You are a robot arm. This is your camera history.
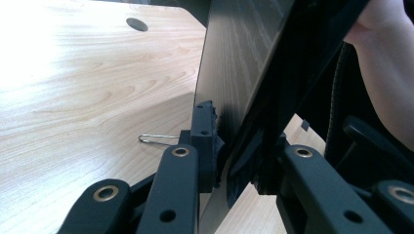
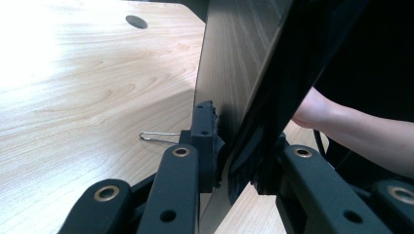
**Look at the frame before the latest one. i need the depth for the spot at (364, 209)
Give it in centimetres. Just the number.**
5.1

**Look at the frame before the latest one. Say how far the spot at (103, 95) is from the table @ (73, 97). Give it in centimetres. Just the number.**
3.8

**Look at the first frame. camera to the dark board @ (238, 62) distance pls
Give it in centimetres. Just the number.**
8.5

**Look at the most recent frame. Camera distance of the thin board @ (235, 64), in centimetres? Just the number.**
9.0

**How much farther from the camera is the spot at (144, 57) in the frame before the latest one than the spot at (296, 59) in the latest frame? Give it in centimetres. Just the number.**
36.1

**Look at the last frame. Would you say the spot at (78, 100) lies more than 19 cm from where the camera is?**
yes

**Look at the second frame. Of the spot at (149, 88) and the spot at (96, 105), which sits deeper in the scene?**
spot at (149, 88)

